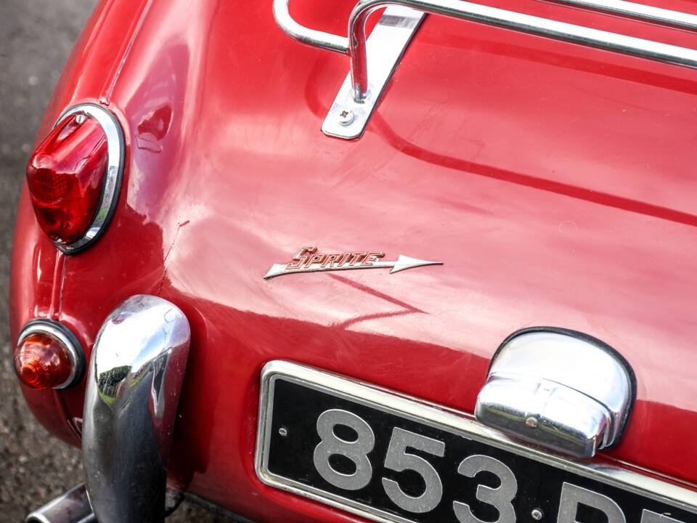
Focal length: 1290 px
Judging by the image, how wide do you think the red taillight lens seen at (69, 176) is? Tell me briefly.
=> Around 0.3 ft across.
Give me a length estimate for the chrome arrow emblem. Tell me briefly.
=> Somewhere around 0.6 ft.
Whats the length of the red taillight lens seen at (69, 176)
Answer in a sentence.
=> It's 0.5 ft long.
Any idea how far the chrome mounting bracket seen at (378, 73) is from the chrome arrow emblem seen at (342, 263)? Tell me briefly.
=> Somewhere around 0.7 ft.
